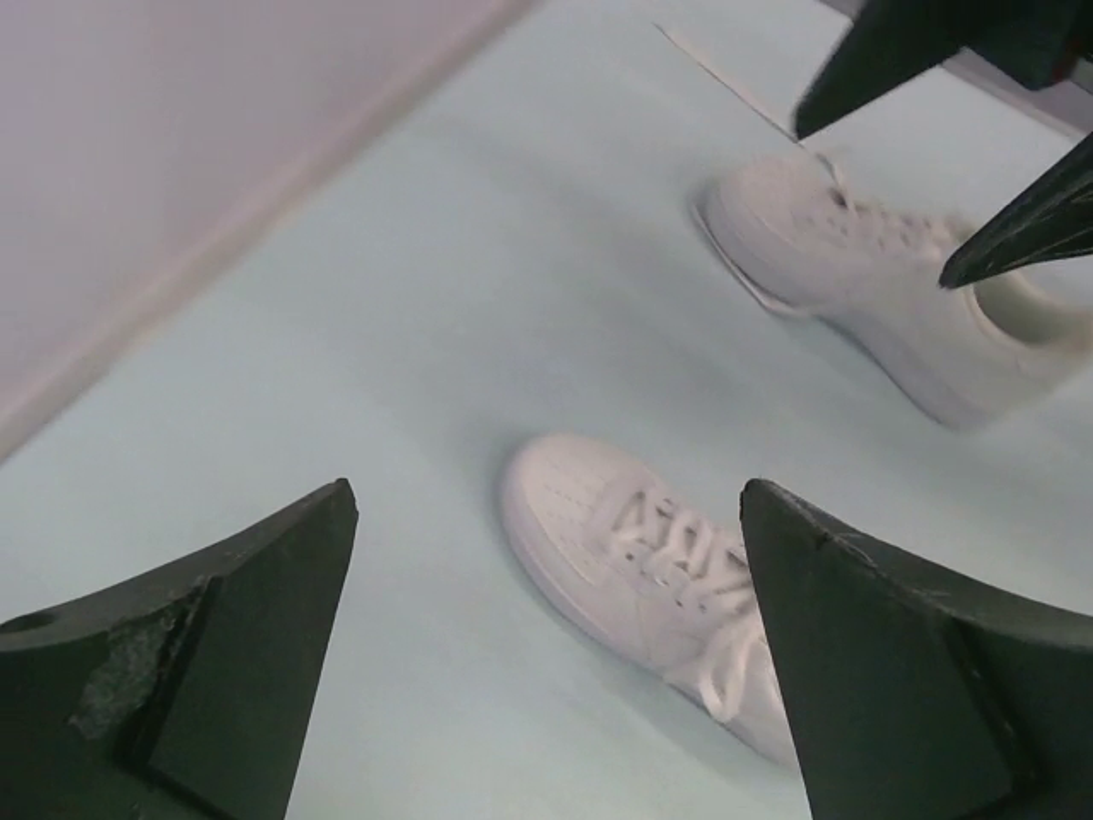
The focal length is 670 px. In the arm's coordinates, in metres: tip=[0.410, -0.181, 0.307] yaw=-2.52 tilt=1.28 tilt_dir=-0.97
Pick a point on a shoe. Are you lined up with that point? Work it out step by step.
Shoe: pixel (627, 562)
Where the gripper would land if it went straight down: (524, 623)
Offset right in the image ≈ 0.057 m
Offset up in the image ≈ 0.027 m
Image right, in the arm's axes = (cos(yaw), sin(yaw)) = (cos(-2.52), sin(-2.52)) = (-0.813, -0.582)
Image up, in the arm's axes = (-sin(yaw), cos(yaw)) = (0.582, -0.813)
Move = offset right · image right + offset up · image up = 0.057 · (-0.813, -0.582) + 0.027 · (0.582, -0.813) = (-0.031, -0.055) m
Target = tip + move = (0.410, -0.181) + (-0.031, -0.055) = (0.379, -0.236) m
Distance to move = √((-0.031)² + (-0.055)²) = 0.063 m
Lined up (within 0.02 m)? 0.063 ≥ 0.02, so no
